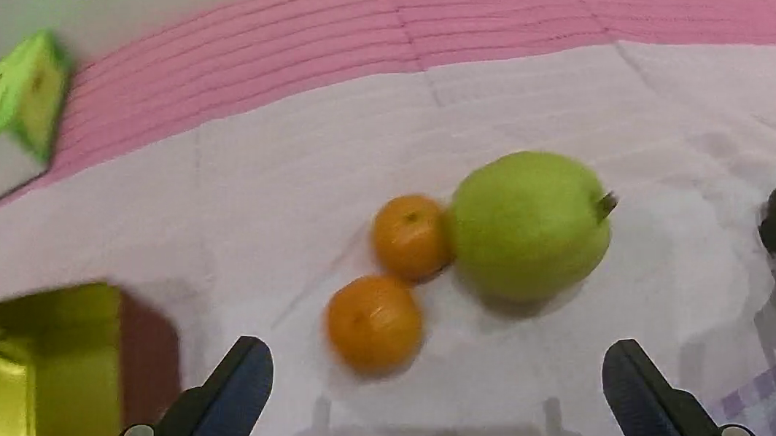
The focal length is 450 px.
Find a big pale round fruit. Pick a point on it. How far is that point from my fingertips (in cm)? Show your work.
Where the fingertips would meet: at (434, 333), depth ≈ 13.1 cm
Big pale round fruit: at (529, 219), depth ≈ 15.7 cm
Forward = object depth - fingertip depth = 15.7 - 13.1 = 2.6 cm
Right of the fingertips ≈ 3.3 cm
Down from the fingertips ≈ -3.4 cm
Total distance = √(forward² + right² + down²) = √(2.6² + 3.3² + (-3.4)²) = 5.4 cm
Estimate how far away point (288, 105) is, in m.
0.265
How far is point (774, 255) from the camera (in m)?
0.205
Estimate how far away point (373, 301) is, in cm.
17.0
